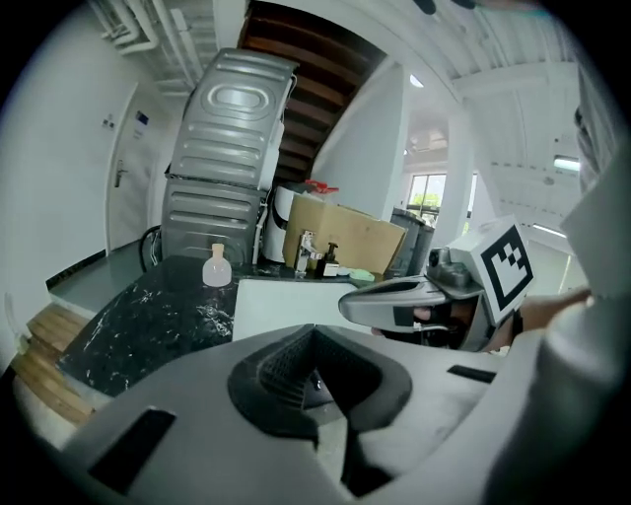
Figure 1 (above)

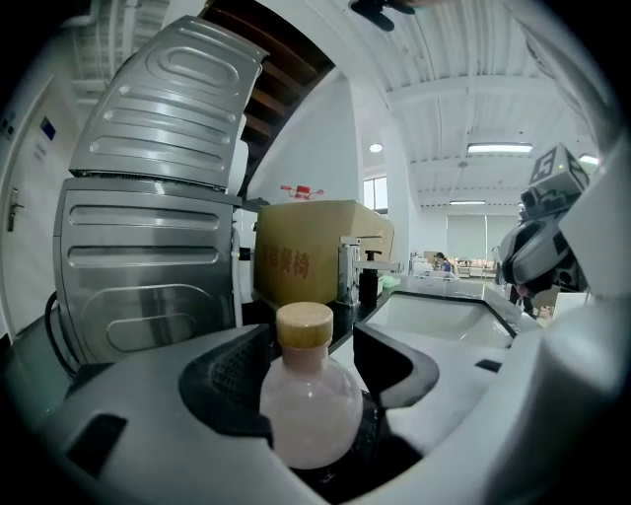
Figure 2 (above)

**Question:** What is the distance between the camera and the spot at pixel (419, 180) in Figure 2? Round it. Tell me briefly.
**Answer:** Close to 341 cm.

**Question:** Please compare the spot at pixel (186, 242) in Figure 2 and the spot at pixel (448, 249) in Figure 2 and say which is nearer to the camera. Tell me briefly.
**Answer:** the spot at pixel (186, 242) in Figure 2

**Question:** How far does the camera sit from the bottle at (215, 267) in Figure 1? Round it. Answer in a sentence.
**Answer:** Its depth is about 35 cm.

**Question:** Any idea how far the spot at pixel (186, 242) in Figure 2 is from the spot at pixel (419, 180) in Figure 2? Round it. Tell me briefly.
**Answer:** Somewhere around 487 cm.

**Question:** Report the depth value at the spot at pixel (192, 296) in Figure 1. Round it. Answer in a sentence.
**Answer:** It's about 28 cm away.

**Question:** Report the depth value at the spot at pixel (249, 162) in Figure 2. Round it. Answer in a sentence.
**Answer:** The camera is 163 cm from the spot at pixel (249, 162) in Figure 2.

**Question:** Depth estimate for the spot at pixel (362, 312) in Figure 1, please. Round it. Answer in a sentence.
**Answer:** It's about 13 cm away.

